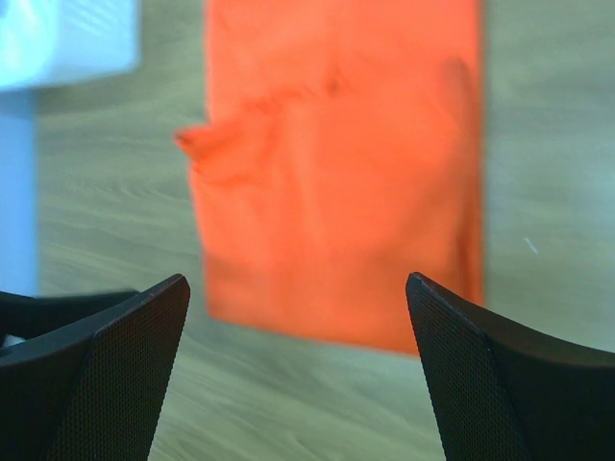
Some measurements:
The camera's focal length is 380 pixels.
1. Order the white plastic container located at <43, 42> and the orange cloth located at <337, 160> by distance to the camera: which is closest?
The orange cloth.
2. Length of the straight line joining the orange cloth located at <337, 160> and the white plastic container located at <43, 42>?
Close to 18.5 in.
